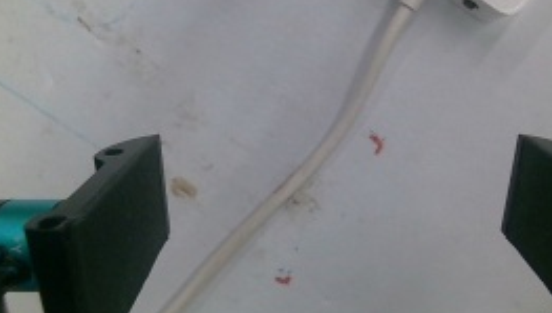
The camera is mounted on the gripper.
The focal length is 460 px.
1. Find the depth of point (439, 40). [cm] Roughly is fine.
around 23 centimeters
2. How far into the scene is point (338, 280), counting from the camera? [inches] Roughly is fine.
around 10 inches
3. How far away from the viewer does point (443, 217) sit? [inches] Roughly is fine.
around 10 inches
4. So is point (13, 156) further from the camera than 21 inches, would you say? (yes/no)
no
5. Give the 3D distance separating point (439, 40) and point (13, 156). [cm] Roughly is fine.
around 25 centimeters
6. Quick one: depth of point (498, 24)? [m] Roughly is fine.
around 0.23 meters
